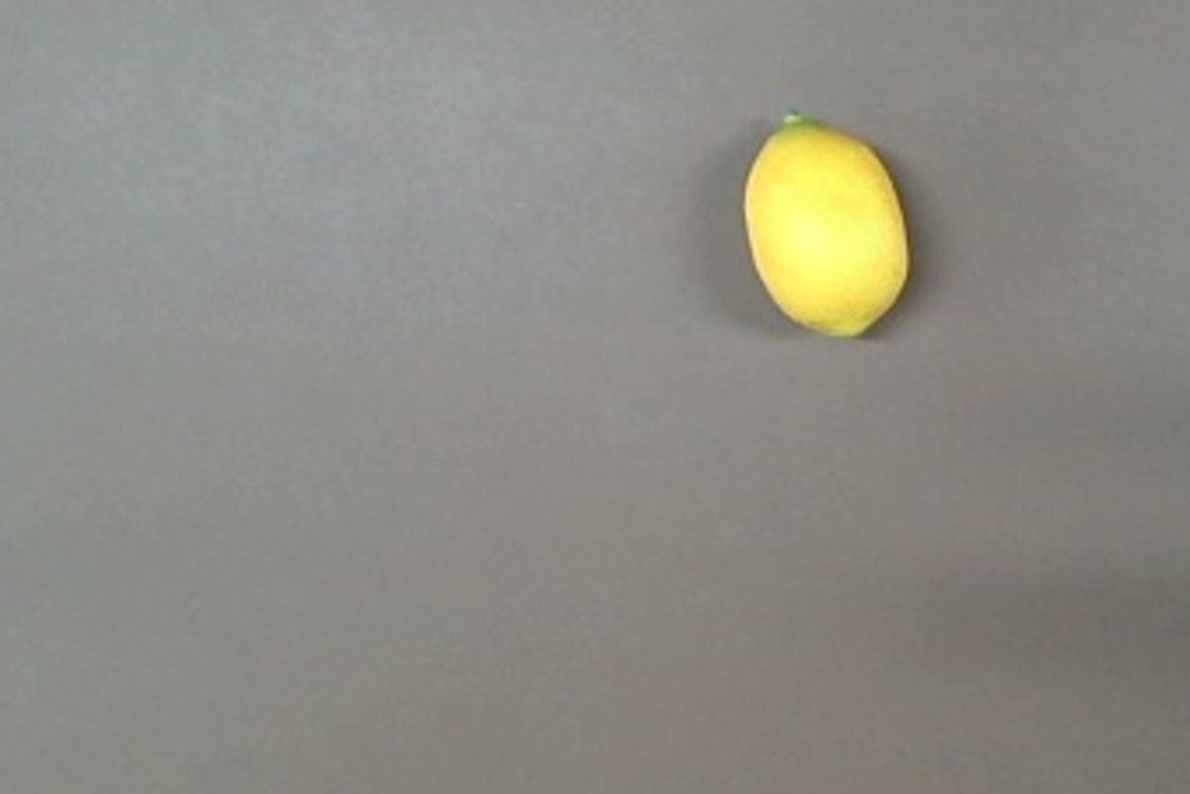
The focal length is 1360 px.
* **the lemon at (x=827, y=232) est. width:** 2.5 in
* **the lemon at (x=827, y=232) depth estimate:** 20.8 in
